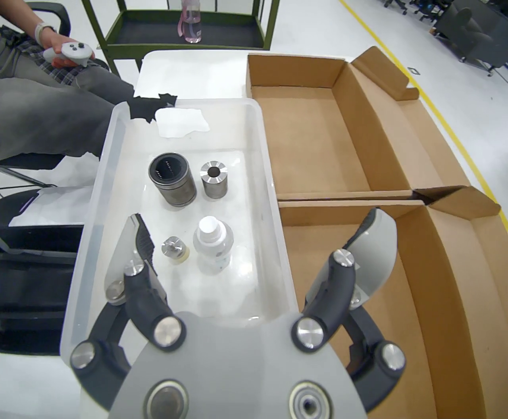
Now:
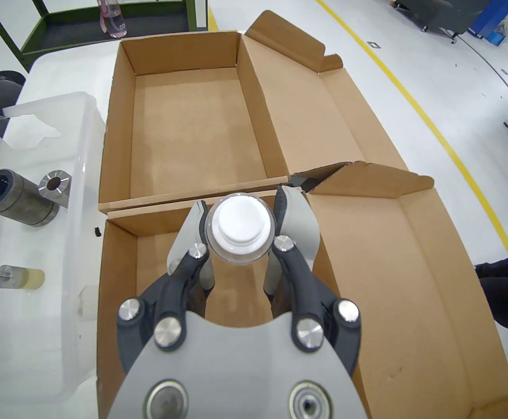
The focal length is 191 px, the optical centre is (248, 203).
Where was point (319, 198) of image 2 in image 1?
[436, 213]
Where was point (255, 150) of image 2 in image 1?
[357, 164]
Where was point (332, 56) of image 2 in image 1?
[413, 88]
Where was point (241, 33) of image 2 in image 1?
[347, 62]
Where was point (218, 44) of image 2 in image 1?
[325, 68]
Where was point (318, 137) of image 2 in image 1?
[415, 160]
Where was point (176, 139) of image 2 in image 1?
[290, 146]
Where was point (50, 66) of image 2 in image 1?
[162, 63]
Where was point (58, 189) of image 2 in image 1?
[219, 177]
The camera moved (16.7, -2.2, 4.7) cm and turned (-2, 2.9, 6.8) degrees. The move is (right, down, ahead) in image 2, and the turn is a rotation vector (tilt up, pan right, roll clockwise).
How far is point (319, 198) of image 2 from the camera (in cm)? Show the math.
Match in image 1: (436, 213)
Lens distortion: too large to triangulate
Depth by eye ≈ 21.9 cm
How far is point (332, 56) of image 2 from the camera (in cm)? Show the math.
Match in image 1: (413, 88)
Lens distortion: too large to triangulate
Depth by eye ≈ 40.3 cm
